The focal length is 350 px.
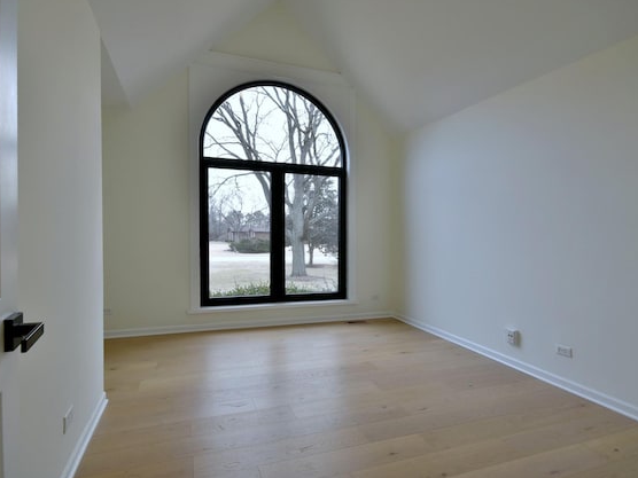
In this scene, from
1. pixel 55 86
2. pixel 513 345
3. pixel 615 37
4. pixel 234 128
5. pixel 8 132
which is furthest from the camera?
pixel 234 128

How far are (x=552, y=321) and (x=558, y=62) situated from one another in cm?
202

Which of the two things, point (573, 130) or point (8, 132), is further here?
point (573, 130)

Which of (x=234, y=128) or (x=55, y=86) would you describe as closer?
(x=55, y=86)

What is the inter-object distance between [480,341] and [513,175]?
1.62 m

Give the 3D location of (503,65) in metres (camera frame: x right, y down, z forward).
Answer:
(1.58, -1.48, 2.97)

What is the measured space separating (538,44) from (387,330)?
3.15m

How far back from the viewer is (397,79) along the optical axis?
3.97m

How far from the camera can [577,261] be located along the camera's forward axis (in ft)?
8.40

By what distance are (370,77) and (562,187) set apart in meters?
2.60

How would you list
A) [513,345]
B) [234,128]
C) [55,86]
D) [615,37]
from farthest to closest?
[234,128] > [513,345] > [615,37] > [55,86]

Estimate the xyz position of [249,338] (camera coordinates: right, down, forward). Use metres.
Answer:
(-0.75, 1.09, 3.90)

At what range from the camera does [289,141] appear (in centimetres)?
464

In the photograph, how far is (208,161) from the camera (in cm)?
428

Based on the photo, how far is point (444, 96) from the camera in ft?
12.0

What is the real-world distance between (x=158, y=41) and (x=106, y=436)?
2925mm

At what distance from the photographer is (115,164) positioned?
391 cm

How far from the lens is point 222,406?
2396 mm

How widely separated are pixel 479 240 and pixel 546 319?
957 millimetres

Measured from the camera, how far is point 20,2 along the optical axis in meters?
1.28

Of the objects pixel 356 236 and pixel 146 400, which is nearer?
pixel 146 400

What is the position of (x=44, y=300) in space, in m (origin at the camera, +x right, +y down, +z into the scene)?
(-1.12, 0.25, 1.49)

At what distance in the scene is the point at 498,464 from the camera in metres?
1.76
